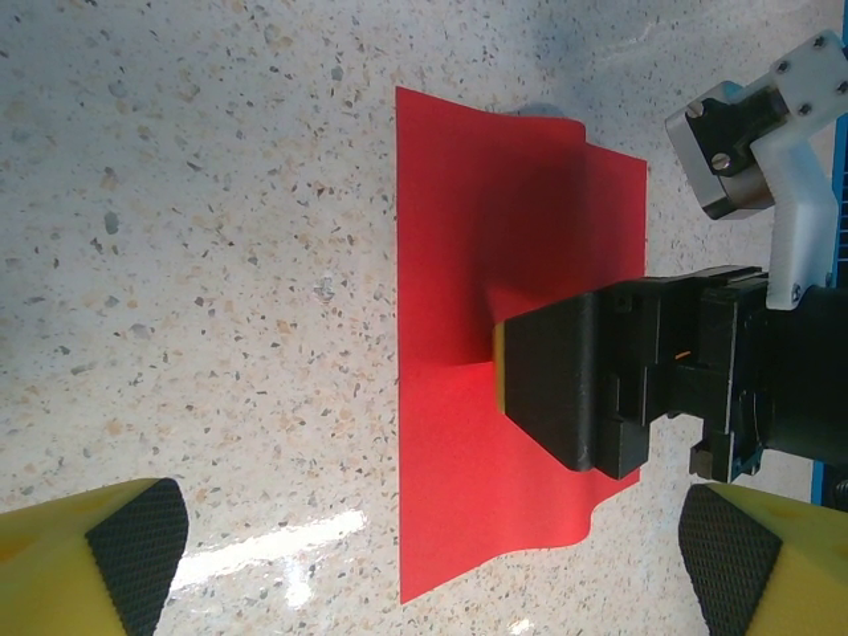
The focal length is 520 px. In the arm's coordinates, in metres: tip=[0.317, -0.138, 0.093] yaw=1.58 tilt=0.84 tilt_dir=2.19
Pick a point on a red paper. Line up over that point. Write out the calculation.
Red paper: pixel (522, 217)
Where the gripper would land: (246, 422)
Offset right in the image ≈ 0.127 m
Offset up in the image ≈ 0.074 m
Image right, in the arm's axes = (cos(yaw), sin(yaw)) = (cos(1.58), sin(1.58)) = (-0.009, 1.000)
Image up, in the arm's axes = (-sin(yaw), cos(yaw)) = (-1.000, -0.009)
Move = offset right * image right + offset up * image up = 0.127 * (-0.009, 1.000) + 0.074 * (-1.000, -0.009) = (-0.075, 0.126) m
Goal = tip + move = (0.317, -0.138) + (-0.075, 0.126) = (0.242, -0.012) m
Distance to move = sqrt((-0.075)^2 + 0.126^2) = 0.147 m
Lined up to begin with (within 0.02 m)? 0.147 >= 0.02, so no
